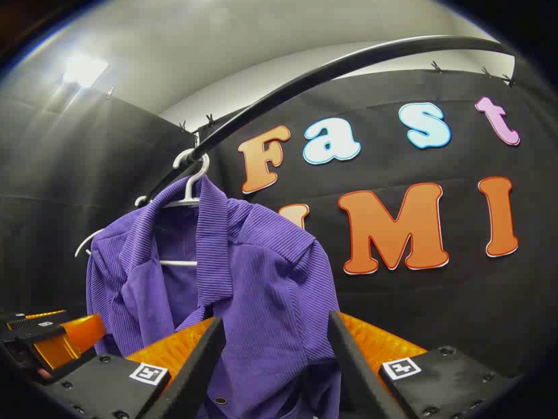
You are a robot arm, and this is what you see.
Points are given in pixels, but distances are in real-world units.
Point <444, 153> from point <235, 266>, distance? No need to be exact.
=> 0.81 m
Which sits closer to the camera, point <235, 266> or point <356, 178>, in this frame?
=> point <235, 266>
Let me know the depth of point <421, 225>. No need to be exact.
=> 0.62 m
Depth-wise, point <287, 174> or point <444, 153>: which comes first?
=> point <444, 153>
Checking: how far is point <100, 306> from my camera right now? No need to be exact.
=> 0.22 m
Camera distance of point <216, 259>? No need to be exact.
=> 0.27 m
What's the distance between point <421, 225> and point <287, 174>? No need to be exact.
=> 0.61 m
